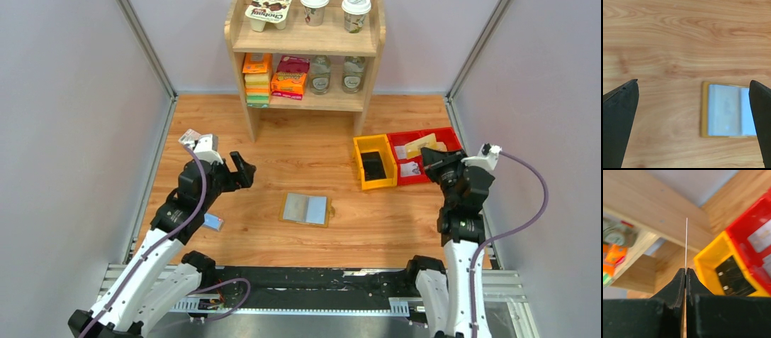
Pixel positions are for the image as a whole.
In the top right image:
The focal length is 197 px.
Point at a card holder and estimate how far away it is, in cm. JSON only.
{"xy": [725, 109], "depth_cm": 37.6}
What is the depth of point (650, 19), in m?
0.38
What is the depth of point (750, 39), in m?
0.46
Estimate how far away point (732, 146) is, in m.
0.38
